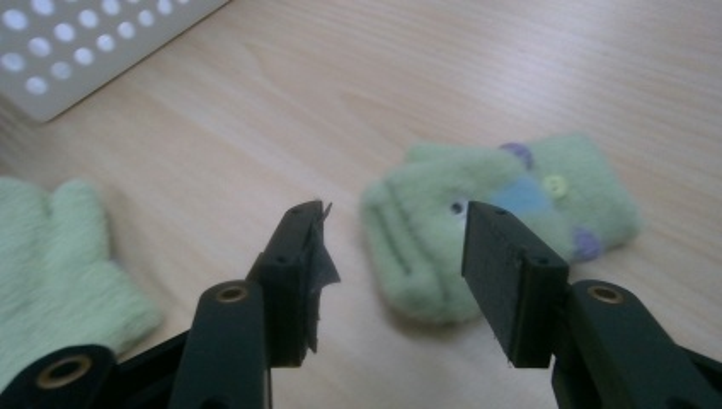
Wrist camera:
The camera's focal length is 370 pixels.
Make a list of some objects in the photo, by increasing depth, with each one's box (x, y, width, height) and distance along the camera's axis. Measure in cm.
- light green fuzzy sock: [0, 177, 160, 212], 14.6 cm
- light green fuzzy sock: [361, 135, 279, 189], 15.9 cm
- white perforated plastic basket: [0, 0, 228, 121], 20.4 cm

